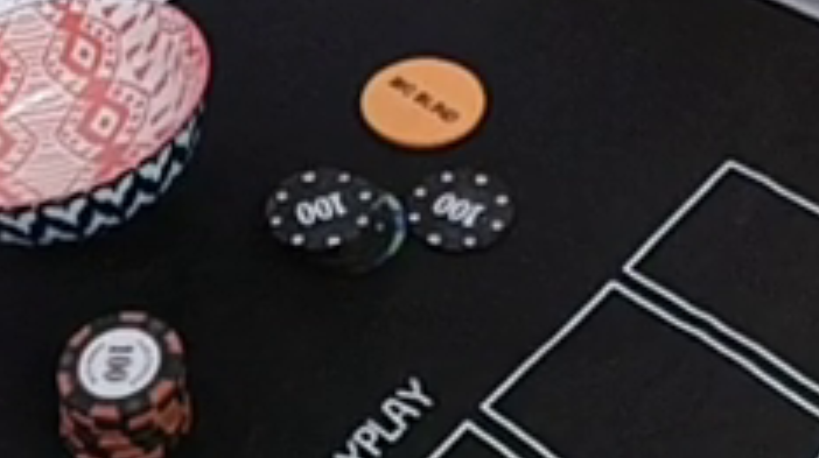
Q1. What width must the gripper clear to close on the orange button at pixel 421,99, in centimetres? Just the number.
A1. 5.1

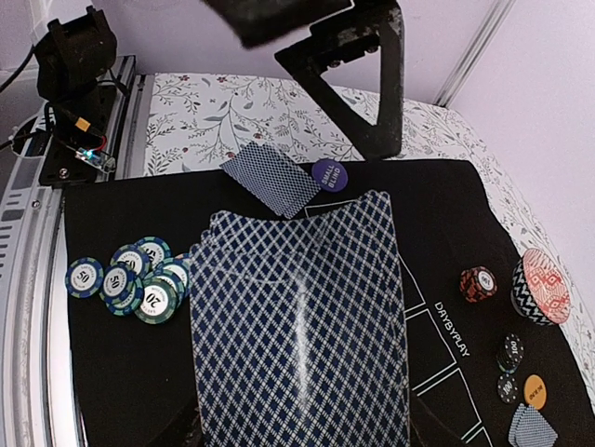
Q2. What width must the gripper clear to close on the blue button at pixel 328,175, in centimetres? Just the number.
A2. 4.6

